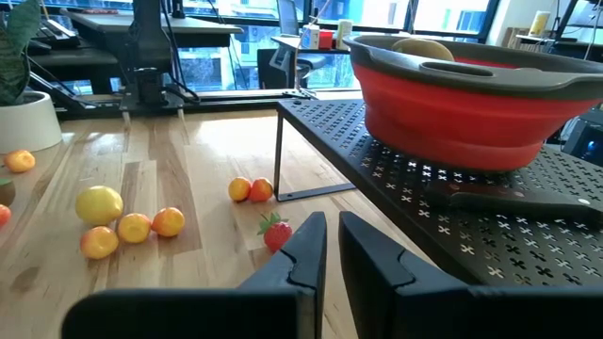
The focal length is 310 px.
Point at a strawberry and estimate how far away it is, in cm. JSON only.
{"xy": [275, 229], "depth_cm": 32.3}
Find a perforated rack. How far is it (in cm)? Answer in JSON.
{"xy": [499, 250], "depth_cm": 15.2}
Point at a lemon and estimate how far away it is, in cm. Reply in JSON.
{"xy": [99, 202], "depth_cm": 32.9}
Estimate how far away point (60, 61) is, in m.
0.819
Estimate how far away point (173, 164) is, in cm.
48.8
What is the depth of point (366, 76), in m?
0.223
